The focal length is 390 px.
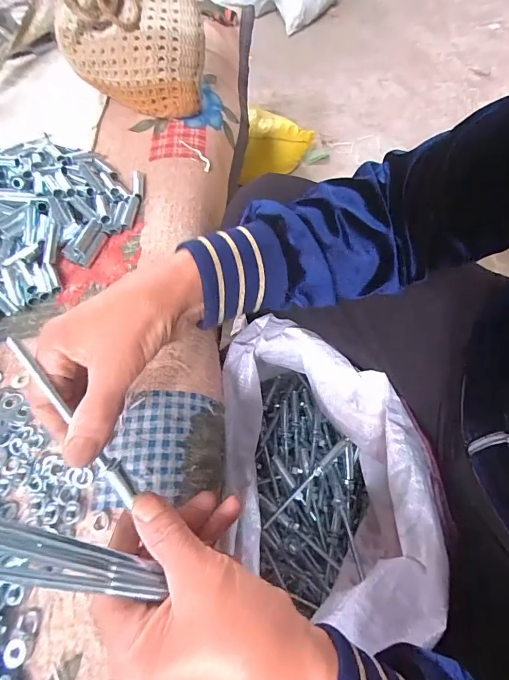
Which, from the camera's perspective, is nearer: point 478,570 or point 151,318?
point 151,318

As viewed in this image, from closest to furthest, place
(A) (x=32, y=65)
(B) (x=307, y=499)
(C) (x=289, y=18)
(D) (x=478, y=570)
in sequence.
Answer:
(D) (x=478, y=570) < (B) (x=307, y=499) < (A) (x=32, y=65) < (C) (x=289, y=18)

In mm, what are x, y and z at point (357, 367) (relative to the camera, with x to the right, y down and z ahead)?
(118, 30, 440)

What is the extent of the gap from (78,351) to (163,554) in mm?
122

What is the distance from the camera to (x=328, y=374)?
0.436m

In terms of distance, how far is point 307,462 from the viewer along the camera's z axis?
1.675 feet

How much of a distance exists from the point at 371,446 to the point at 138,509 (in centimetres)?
29.7

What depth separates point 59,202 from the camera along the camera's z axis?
1.416ft

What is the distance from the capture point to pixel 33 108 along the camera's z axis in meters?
0.577

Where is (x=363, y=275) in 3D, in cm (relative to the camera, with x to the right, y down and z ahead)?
(9.0, -5.4, 31.3)

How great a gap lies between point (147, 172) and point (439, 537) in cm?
48.0

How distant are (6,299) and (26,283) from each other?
25 millimetres

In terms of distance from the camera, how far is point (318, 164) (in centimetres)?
123.9

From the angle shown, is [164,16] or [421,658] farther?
[164,16]

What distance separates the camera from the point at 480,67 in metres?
1.429

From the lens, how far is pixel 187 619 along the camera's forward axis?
196mm

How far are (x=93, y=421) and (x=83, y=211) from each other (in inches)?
11.70

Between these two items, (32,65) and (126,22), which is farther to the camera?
(32,65)

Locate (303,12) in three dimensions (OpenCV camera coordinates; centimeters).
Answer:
(22.5, -151.3, 164.9)

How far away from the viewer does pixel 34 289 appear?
0.392 m

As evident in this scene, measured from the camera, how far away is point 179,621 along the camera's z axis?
196 mm

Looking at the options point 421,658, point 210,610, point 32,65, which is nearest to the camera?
point 210,610

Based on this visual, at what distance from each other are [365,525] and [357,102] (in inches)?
58.51
